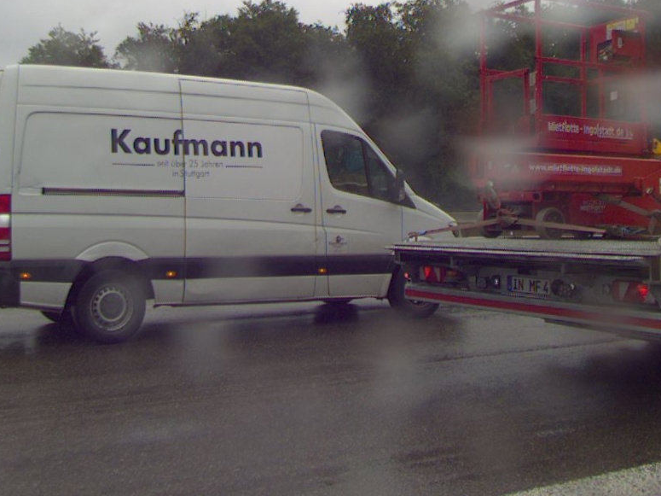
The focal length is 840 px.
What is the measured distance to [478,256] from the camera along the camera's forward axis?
6.02 meters

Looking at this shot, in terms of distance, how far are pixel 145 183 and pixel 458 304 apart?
342 cm

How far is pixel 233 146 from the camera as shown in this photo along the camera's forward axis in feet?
28.3

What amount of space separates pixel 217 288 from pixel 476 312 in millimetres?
3383

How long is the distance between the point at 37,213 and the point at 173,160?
145cm

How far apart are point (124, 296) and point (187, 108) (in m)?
1.92

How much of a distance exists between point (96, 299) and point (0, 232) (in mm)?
1114

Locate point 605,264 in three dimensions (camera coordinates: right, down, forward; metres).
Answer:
(1.66, 0.08, 5.35)

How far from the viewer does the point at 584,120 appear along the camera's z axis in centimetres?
711

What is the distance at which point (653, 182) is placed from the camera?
22.5ft

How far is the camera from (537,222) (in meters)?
6.66

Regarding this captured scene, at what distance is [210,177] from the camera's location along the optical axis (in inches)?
334

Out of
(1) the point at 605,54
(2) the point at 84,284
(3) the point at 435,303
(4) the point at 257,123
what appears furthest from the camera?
(4) the point at 257,123

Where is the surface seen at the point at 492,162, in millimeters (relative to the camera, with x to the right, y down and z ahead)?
(1140, -595, 6103)

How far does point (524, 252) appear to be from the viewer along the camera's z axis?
228 inches

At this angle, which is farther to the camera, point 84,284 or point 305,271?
point 305,271

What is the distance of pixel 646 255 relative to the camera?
4.98 metres

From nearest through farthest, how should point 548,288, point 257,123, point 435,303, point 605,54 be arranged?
point 548,288, point 435,303, point 605,54, point 257,123

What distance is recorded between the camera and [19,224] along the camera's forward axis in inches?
294

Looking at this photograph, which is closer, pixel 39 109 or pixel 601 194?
pixel 601 194

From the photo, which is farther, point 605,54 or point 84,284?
point 84,284

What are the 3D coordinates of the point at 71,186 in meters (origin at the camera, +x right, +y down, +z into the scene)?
(-2.46, -0.55, 7.74)

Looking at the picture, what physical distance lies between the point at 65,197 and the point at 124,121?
0.95m
